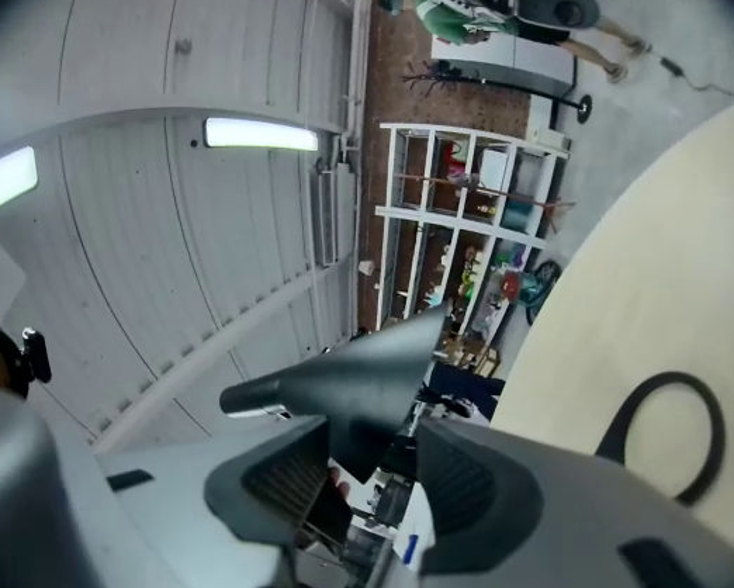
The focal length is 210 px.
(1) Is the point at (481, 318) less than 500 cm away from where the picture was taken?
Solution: yes
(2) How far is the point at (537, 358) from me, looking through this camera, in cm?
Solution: 42.1 cm
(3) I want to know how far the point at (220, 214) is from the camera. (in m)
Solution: 1.614 m
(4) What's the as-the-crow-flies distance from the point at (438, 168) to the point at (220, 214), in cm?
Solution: 249.9 cm
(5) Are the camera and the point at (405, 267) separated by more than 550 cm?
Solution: no
